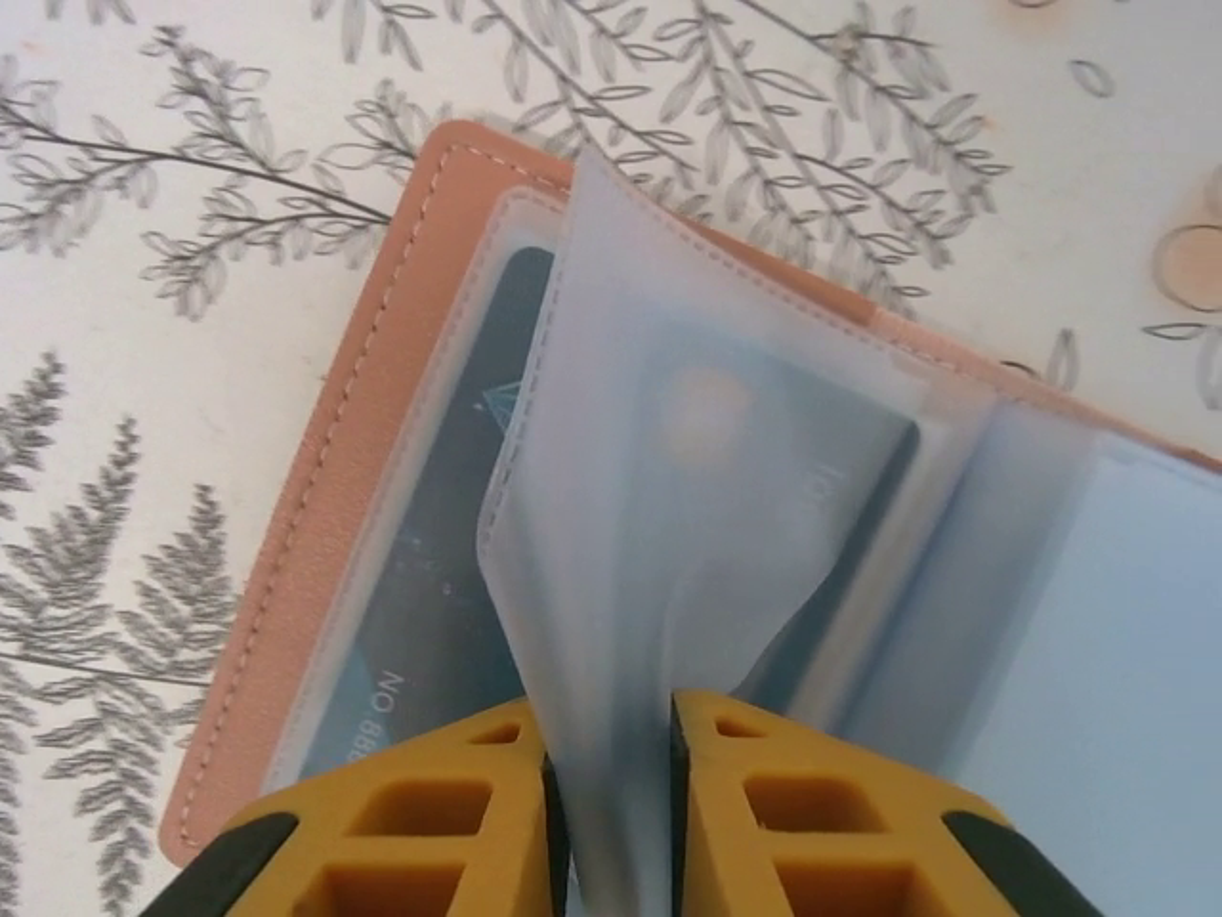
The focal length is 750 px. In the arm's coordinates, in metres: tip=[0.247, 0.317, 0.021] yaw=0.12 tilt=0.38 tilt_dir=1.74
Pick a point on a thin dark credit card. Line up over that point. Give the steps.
Thin dark credit card: pixel (430, 663)
Where the gripper would land: (617, 731)
Offset right in the picture ≈ -0.025 m
Offset up in the picture ≈ 0.005 m
Picture right, in the arm's axes = (cos(yaw), sin(yaw)) = (cos(0.12), sin(0.12)) = (0.993, 0.120)
Picture up, in the arm's axes = (-sin(yaw), cos(yaw)) = (-0.120, 0.993)
Move = offset right × picture right + offset up × picture up = -0.025 × (0.993, 0.120) + 0.005 × (-0.120, 0.993) = (-0.025, 0.002) m
Target = tip + move = (0.247, 0.317) + (-0.025, 0.002) = (0.222, 0.319) m
Distance to move = √((-0.025)² + 0.002²) = 0.025 m
Lined up already (within 0.02 m)? 0.025 ≥ 0.02, so no
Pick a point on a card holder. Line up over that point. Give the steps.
Card holder: pixel (468, 167)
Where the gripper would land: (617, 731)
Offset right in the picture ≈ -0.019 m
Offset up in the picture ≈ 0.070 m
Picture right, in the arm's axes = (cos(yaw), sin(yaw)) = (cos(0.12), sin(0.12)) = (0.993, 0.120)
Picture up, in the arm's axes = (-sin(yaw), cos(yaw)) = (-0.120, 0.993)
Move = offset right × picture right + offset up × picture up = -0.019 × (0.993, 0.120) + 0.070 × (-0.120, 0.993) = (-0.027, 0.067) m
Target = tip + move = (0.247, 0.317) + (-0.027, 0.067) = (0.220, 0.384) m
Distance to move = √((-0.027)² + 0.067²) = 0.072 m
Lined up already (within 0.02 m)? 0.072 ≥ 0.02, so no
